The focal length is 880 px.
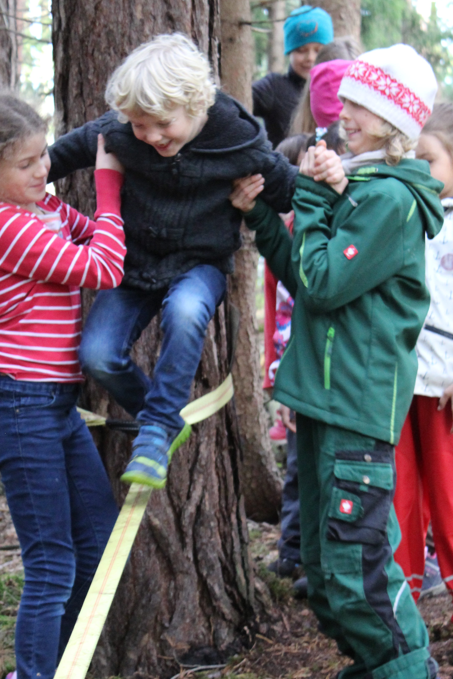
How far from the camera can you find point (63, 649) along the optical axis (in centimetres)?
319

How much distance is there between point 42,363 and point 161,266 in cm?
50

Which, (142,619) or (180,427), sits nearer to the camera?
(180,427)

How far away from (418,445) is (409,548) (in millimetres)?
427

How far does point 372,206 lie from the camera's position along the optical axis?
8.83ft

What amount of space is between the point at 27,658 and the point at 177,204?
1.55 metres

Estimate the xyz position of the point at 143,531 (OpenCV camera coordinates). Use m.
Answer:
(-0.32, 0.74, 3.36)

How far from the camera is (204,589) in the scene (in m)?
3.44

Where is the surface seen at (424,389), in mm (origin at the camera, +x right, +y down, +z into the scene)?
(770, 197, 3467)

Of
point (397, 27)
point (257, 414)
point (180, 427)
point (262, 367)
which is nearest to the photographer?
point (180, 427)

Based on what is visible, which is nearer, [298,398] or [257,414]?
[298,398]

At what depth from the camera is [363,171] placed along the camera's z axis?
109 inches

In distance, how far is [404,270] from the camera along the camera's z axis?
2.79m

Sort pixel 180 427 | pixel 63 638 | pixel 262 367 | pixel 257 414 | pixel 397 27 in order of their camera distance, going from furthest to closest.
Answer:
1. pixel 397 27
2. pixel 262 367
3. pixel 257 414
4. pixel 63 638
5. pixel 180 427

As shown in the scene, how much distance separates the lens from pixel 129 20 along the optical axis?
127 inches

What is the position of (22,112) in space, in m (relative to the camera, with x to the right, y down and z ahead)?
(-0.64, -0.72, 2.81)

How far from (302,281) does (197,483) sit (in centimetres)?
106

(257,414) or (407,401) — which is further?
(257,414)

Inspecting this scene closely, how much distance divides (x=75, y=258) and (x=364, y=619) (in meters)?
1.42

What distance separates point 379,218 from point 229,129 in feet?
1.78

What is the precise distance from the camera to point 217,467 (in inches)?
137

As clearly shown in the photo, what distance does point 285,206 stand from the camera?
116 inches

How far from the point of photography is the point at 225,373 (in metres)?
3.41
